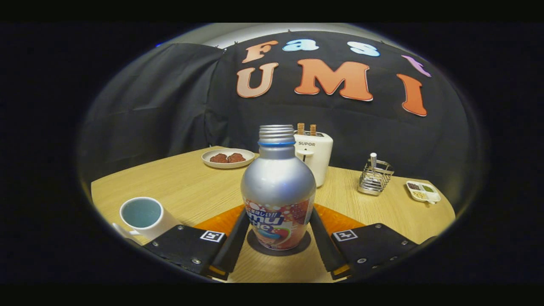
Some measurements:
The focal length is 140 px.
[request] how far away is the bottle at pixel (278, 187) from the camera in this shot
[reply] 9.8 centimetres
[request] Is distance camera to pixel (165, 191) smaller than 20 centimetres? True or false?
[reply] false
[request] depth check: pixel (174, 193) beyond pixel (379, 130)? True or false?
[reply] false
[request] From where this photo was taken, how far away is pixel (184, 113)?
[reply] 76.2 centimetres
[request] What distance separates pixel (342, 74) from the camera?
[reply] 52.8 centimetres
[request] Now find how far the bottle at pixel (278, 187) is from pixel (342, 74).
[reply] 75.4 centimetres
